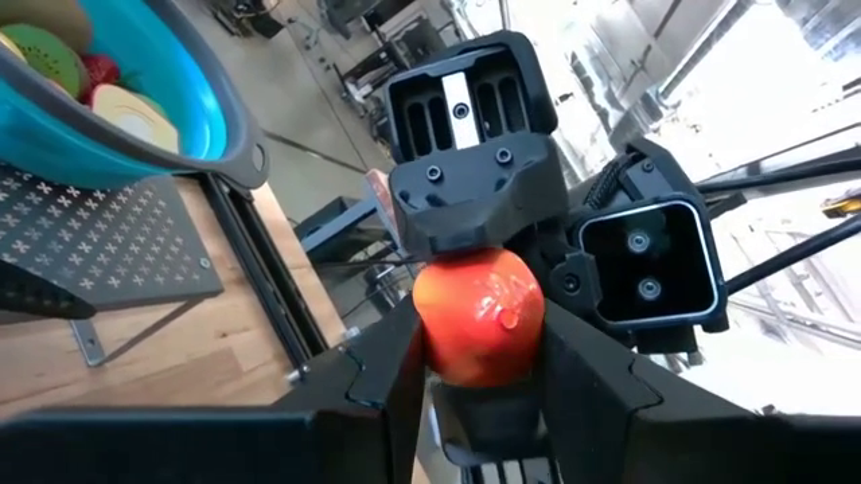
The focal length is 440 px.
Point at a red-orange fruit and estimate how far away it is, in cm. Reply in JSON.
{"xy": [479, 303], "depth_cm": 8.6}
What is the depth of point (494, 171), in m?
0.153
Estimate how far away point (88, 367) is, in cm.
35.5
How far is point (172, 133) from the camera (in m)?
0.305
